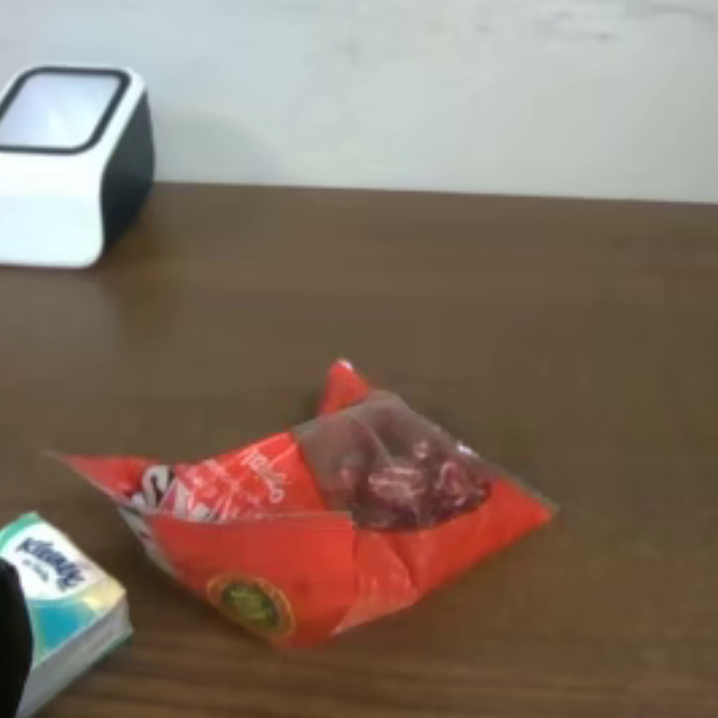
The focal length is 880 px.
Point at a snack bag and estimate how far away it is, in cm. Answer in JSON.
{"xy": [313, 525], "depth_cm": 27.5}
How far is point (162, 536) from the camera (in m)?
0.276
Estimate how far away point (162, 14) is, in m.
0.599
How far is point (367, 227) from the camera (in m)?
0.575
